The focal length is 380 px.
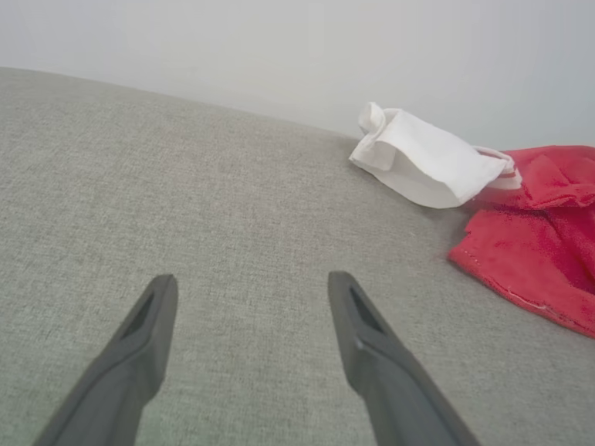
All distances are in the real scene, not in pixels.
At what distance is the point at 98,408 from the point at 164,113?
0.299 meters

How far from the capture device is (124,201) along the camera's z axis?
22.3 centimetres

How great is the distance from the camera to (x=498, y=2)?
1.595ft

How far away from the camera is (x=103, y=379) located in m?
0.075

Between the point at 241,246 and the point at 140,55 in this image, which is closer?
the point at 241,246

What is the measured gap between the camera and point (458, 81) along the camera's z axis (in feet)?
1.807

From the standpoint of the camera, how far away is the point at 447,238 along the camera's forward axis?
10.70 inches

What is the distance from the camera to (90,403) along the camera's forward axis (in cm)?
6.9

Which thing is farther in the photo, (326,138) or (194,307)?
(326,138)

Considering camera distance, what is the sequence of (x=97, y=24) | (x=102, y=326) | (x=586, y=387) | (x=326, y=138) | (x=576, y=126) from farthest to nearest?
(x=576, y=126), (x=97, y=24), (x=326, y=138), (x=586, y=387), (x=102, y=326)

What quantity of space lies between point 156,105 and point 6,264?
0.208 meters

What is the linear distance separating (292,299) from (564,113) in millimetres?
592

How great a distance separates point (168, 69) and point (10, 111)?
26.7 centimetres

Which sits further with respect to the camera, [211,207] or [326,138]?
[326,138]

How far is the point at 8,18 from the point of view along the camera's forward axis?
0.442 m

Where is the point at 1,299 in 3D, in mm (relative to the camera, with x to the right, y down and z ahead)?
(-136, 35, 160)

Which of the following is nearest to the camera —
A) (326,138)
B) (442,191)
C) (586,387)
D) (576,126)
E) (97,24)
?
(586,387)

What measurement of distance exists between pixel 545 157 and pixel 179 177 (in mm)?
277

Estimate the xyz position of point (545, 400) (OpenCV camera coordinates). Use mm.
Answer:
(121, 87, 196)

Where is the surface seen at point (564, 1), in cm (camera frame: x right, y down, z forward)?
(33.2, -27.6, 49.0)

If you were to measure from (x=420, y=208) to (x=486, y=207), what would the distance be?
0.046m

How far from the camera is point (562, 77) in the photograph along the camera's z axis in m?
0.556

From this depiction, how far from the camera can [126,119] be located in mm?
301
